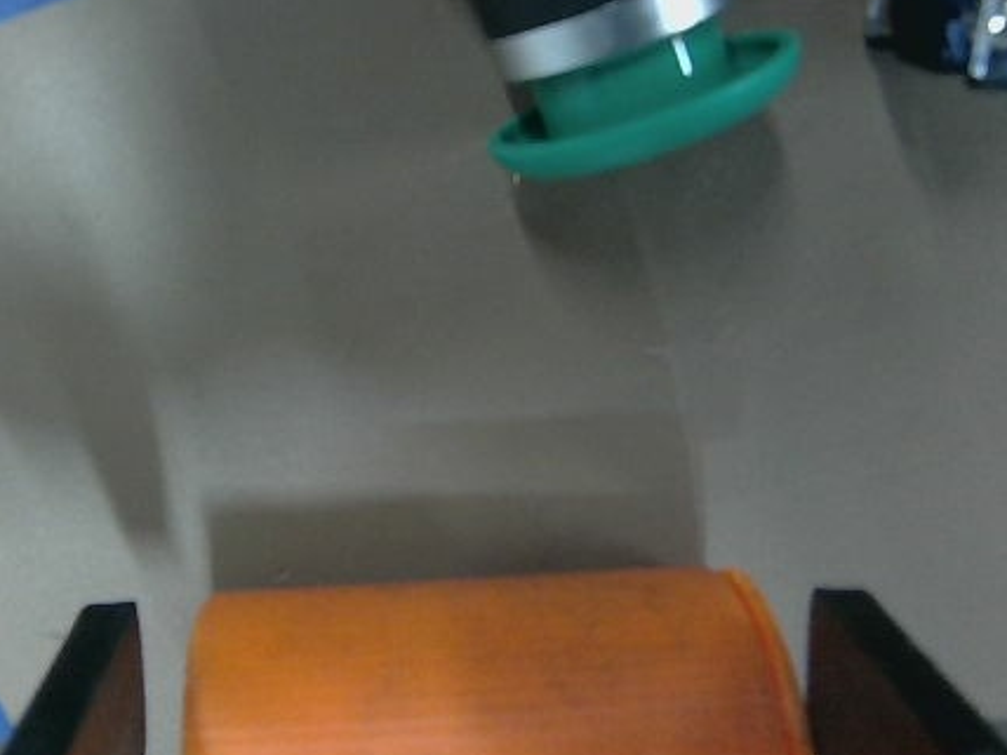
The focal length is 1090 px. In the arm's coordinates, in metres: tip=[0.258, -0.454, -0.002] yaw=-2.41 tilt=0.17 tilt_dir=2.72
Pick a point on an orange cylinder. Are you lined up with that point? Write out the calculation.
Orange cylinder: at (492, 685)
Spot straight below the gripper: (465, 621)
Offset right in the picture ≈ 0.001 m
Offset up in the picture ≈ 0.003 m
Picture right, in the arm's axes = (cos(yaw), sin(yaw)) = (cos(-2.41), sin(-2.41)) = (-0.744, -0.668)
Picture up, in the arm's axes = (-sin(yaw), cos(yaw)) = (0.668, -0.744)
Move = offset right · picture right + offset up · picture up = 0.001 · (-0.744, -0.668) + 0.003 · (0.668, -0.744) = (0.001, -0.003) m
New position = tip + move = (0.258, -0.454) + (0.001, -0.003) = (0.259, -0.457) m
Distance to move = √(0.001² + (-0.003)²) = 0.003 m
Lined up (within 0.02 m)? 0.003 < 0.02, so yes
